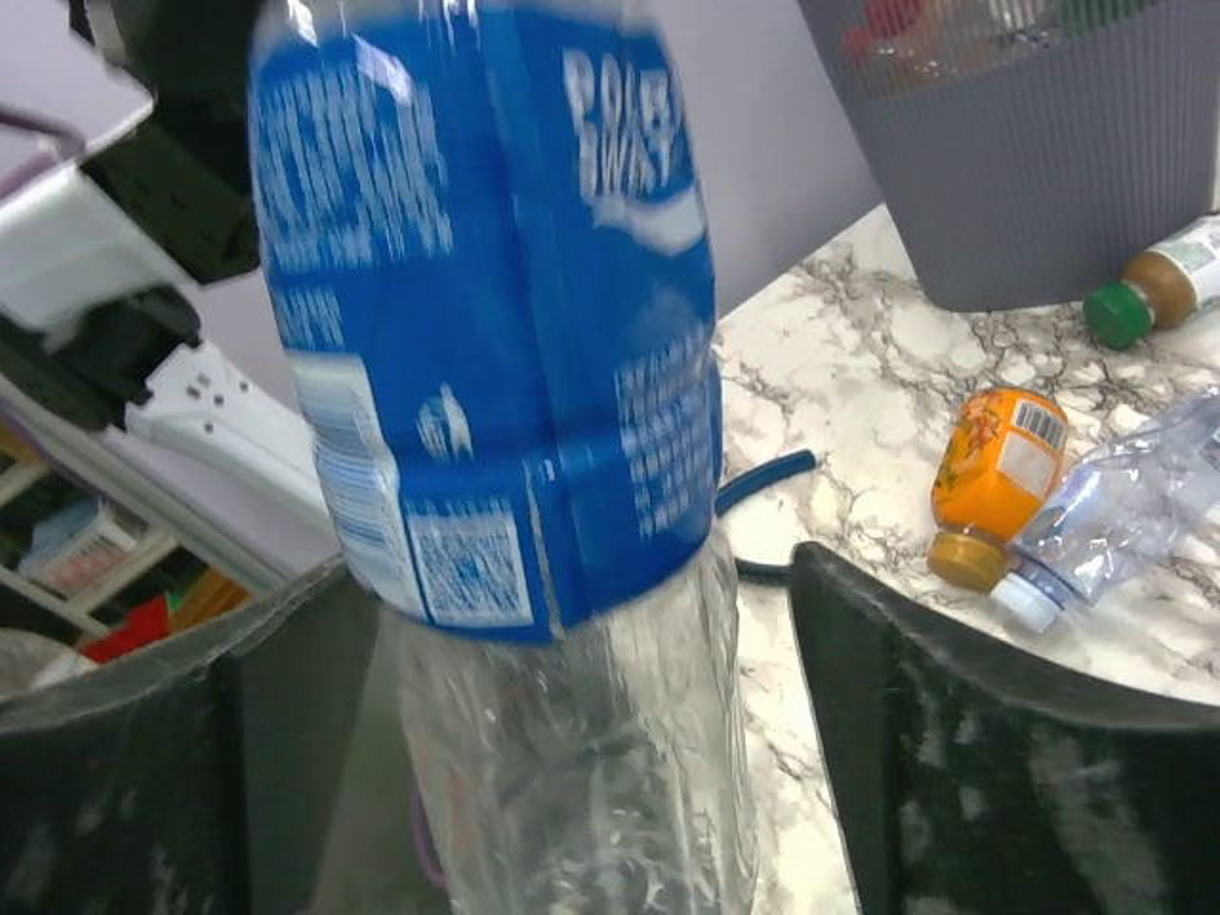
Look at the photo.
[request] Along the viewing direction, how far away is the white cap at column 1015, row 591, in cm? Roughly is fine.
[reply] 40cm
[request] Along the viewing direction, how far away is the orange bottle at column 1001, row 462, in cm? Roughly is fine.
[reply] 42cm
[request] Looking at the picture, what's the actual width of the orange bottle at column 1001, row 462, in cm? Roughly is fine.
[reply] 6cm
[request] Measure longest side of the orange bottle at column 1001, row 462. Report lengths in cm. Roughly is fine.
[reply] 12cm
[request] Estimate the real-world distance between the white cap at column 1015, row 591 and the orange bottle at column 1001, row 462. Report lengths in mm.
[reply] 74mm
